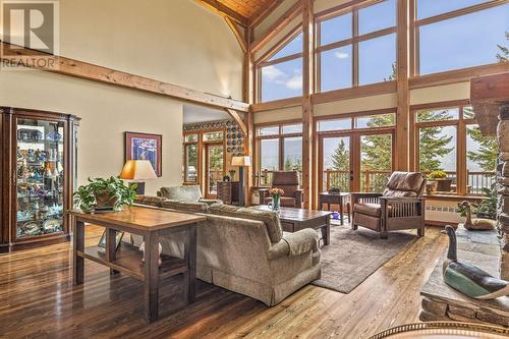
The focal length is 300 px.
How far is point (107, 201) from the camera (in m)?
2.818
